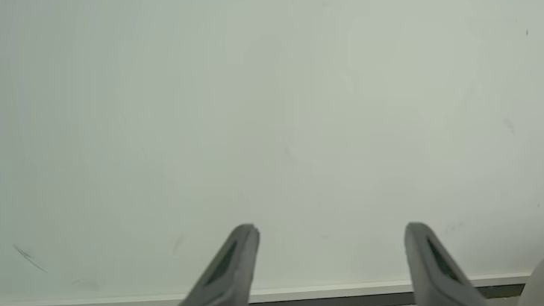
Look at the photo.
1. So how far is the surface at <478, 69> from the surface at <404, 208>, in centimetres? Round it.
about 29 centimetres
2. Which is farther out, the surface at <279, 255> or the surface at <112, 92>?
the surface at <279, 255>
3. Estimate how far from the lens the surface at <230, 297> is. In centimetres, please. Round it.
about 8 centimetres
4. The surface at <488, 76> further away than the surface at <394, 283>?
no
